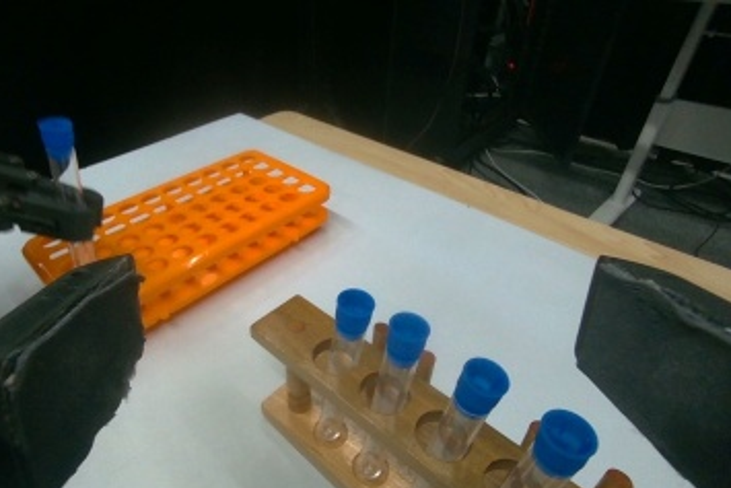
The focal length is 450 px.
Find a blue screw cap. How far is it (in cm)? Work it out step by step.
Location: (353, 314)
Edges: (350, 338), (358, 289)
Size in pixels = √((358 - 350)² + (338 - 289)²) = 50 px
Physical size ≈ 2.1 cm
Distance = focal length · physical size / size in pixels = 450 · 2.1 / 50 = 18.9 cm
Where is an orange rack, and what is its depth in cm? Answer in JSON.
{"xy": [211, 221], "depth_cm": 38.6}
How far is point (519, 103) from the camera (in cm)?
203.7
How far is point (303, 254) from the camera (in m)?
0.42
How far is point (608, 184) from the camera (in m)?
1.74
